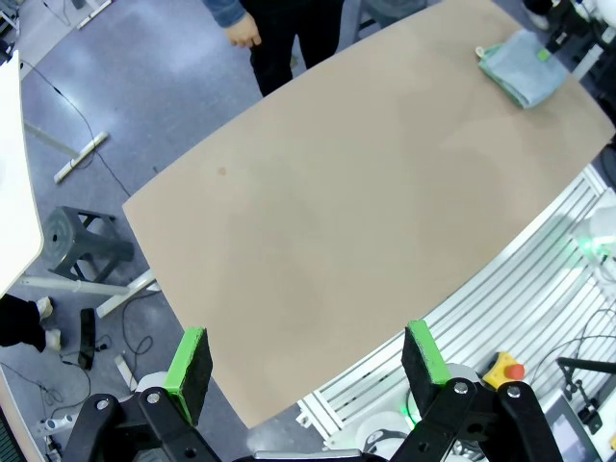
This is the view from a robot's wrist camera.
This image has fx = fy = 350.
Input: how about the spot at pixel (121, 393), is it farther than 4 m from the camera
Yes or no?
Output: No
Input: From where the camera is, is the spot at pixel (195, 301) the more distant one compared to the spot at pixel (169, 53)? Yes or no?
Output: No
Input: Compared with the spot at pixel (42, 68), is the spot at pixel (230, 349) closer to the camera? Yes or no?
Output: Yes
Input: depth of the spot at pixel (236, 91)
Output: About 1.84 m.
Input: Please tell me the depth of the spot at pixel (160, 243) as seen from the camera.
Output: That's 0.75 m.
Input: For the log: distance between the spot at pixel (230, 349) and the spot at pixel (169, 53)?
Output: Around 2.11 m, point to point.
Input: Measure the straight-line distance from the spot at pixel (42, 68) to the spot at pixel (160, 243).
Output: Looks like 2.99 m.
